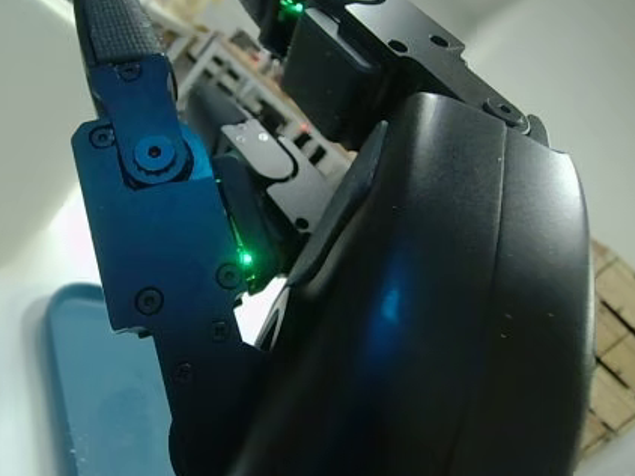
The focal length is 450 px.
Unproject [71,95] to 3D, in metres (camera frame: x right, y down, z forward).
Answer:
(-0.125, -0.072, 0.214)

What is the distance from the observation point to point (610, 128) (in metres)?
3.493

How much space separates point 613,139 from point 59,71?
4.053 meters

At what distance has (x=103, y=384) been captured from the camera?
260 mm

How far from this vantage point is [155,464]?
25.5cm

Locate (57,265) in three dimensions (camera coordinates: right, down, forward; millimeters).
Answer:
(-180, 20, 299)

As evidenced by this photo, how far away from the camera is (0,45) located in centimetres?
18.5

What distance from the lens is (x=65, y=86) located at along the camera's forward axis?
20.9cm

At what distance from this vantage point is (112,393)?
260 mm

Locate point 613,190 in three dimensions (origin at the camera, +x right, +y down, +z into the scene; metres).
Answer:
(2.148, -0.358, 3.522)

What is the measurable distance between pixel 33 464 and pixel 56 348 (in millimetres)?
62

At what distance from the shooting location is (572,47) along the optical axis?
11.622 feet

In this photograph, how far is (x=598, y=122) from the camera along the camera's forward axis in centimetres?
350.2

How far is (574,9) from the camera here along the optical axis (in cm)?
354.5
